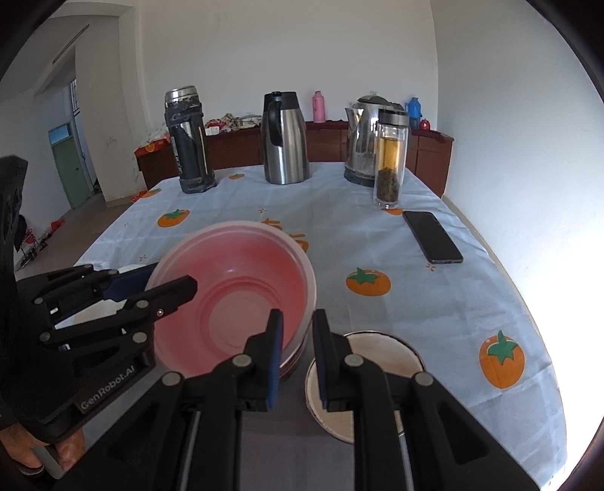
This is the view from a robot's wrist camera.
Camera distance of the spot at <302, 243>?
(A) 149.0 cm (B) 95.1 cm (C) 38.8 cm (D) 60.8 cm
(C) 38.8 cm

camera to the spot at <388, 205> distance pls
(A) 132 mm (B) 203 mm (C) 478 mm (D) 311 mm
(C) 478 mm

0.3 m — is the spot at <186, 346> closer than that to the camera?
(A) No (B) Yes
(B) Yes

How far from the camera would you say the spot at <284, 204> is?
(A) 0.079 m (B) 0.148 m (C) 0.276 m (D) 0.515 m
(D) 0.515 m

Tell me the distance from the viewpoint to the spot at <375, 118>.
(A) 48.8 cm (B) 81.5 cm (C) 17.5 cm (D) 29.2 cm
(A) 48.8 cm

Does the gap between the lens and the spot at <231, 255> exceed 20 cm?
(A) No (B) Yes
(A) No

